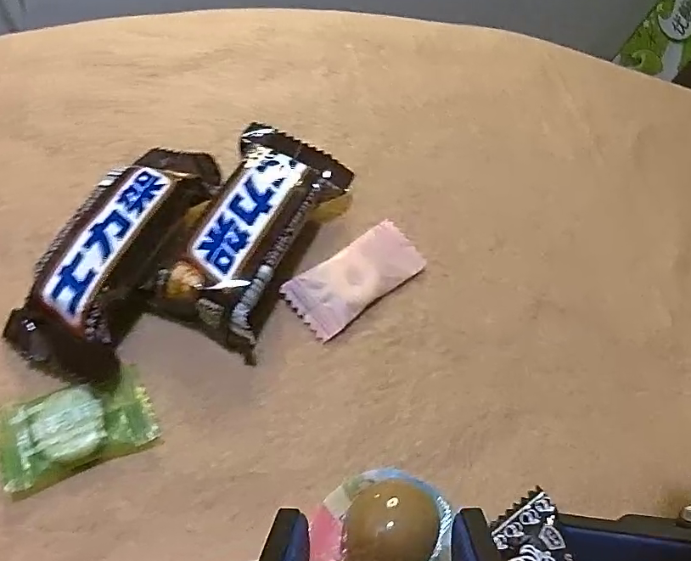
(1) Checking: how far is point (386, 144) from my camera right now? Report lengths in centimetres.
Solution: 20.8 centimetres
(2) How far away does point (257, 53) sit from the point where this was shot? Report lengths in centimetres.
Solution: 22.0 centimetres
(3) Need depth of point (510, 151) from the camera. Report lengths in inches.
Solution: 9.0 inches
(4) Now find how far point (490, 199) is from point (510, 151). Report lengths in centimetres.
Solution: 3.8 centimetres
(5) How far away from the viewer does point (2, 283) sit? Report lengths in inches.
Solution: 5.5 inches
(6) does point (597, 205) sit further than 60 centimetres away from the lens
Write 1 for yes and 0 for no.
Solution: 0
